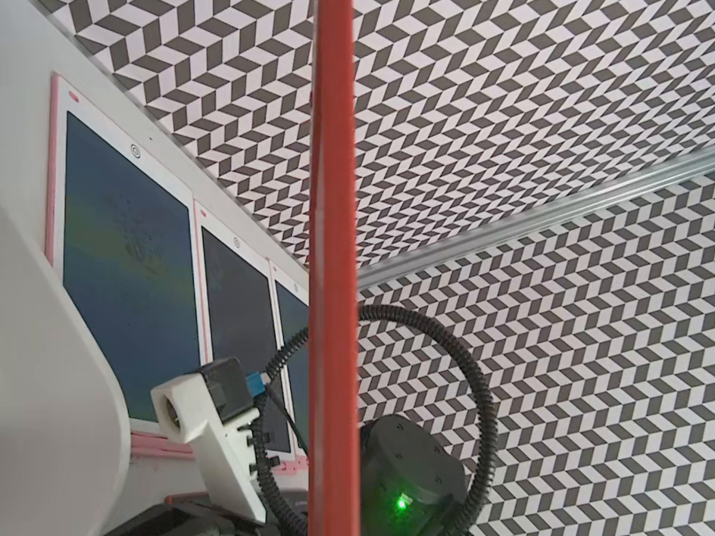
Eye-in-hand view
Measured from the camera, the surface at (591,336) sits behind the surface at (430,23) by 0.363 meters.
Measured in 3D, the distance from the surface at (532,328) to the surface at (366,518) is 0.718 meters.
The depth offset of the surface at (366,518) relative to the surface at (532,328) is -0.655 meters.
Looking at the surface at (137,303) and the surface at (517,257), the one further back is the surface at (517,257).
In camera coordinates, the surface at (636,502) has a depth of 0.851 meters.
